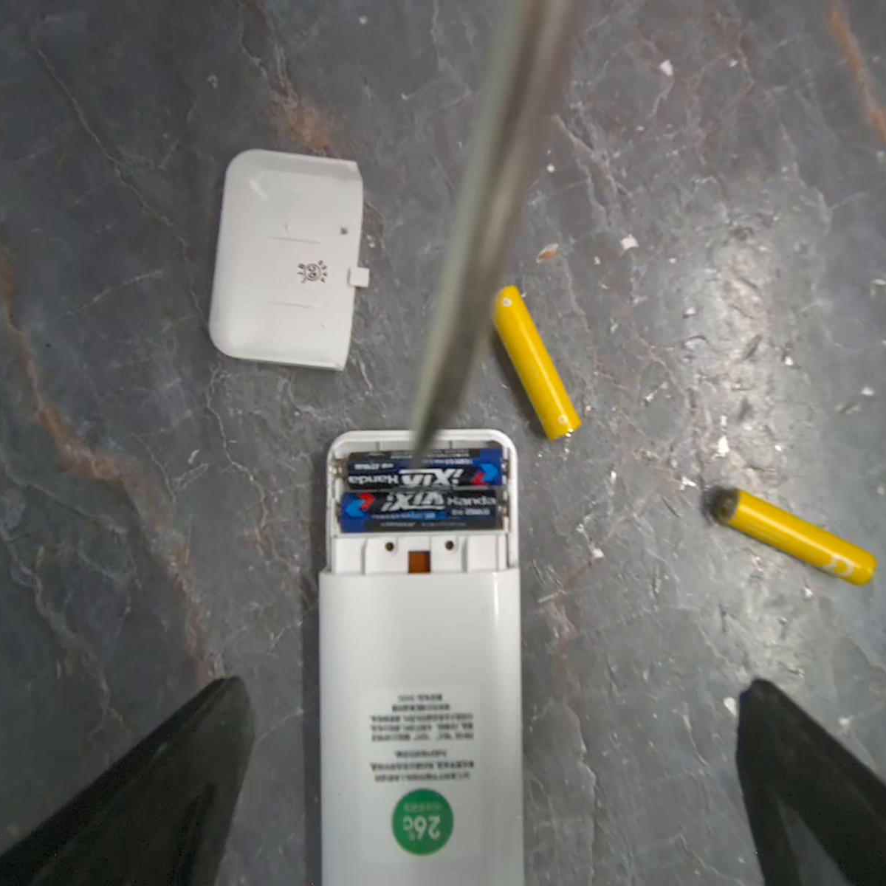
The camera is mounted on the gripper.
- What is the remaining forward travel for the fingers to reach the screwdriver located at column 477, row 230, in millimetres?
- 99 mm.
